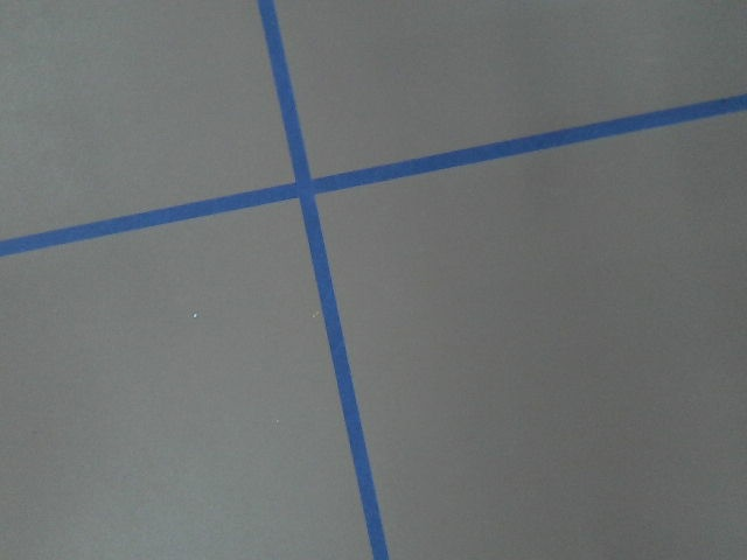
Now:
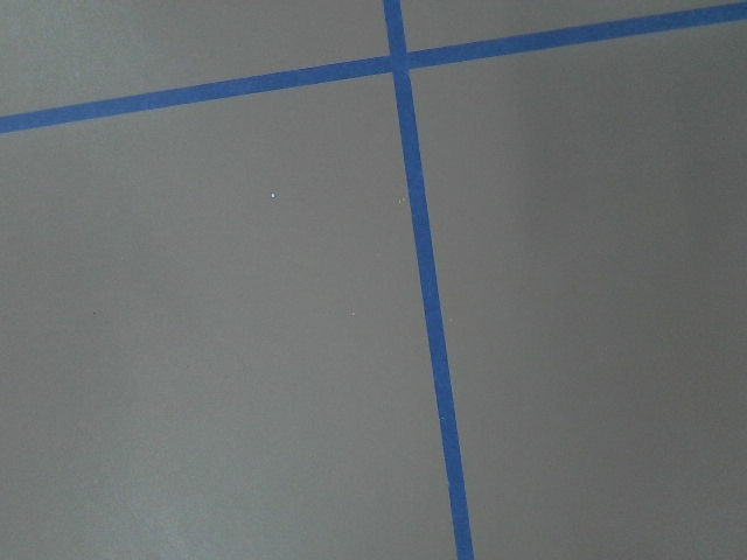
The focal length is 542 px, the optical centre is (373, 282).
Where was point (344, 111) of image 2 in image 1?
[257, 235]
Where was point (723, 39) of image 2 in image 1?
[599, 152]
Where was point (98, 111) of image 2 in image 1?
[28, 246]
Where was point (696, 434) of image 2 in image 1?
[603, 515]
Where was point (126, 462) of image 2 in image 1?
out of view
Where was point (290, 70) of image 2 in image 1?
[204, 200]
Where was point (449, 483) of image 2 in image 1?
out of view
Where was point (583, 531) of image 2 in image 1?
out of view
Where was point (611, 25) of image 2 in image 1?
[495, 145]
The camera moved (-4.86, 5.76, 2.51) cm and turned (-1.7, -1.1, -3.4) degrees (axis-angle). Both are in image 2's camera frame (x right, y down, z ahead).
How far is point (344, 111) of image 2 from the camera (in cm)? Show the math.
Match in image 1: (257, 235)
Lens distortion: small
Without the rotation = (257, 235) rotated by (1.7, 1.1, 3.4) degrees = (271, 212)
Parallax in y = 212 - 111 = 101 px
Pixels from centre = 212 - 282 = -70 px
Depth = (focal length × move down - pixels from centre × move ahead) / parallax = (542 × 5.76 - (-70) × 2.51) / 101 = (3121.92 - (-175.7)) / 101 = 3297.62 / 101 = 32.6 cm
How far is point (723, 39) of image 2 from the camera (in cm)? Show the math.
Match in image 1: (599, 152)
Lens distortion: small
Without the rotation = (599, 152) rotated by (1.7, 1.1, 3.4) degrees = (621, 148)
Parallax in y = 148 - 39 = 109 px
Pixels from centre = 148 - 282 = -134 px
Depth = (focal length × move down - pixels from centre × move ahead) / parallax = (542 × 5.76 - (-134) × 2.51) / 109 = (3121.92 - (-336.34)) / 109 = 3458.26 / 109 = 31.7 cm
